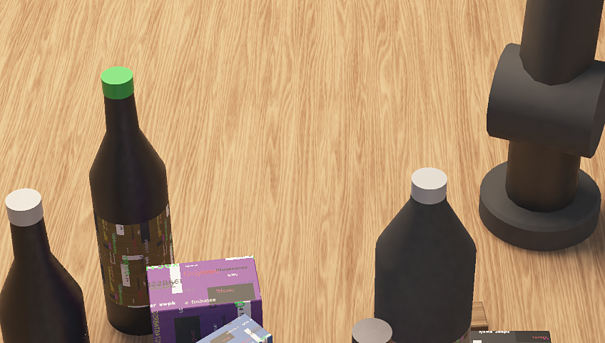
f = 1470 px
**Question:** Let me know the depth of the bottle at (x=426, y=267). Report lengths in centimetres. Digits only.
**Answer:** 125

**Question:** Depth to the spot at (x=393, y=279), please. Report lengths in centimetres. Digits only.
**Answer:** 126

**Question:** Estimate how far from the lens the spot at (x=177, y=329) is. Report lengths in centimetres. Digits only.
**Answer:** 134

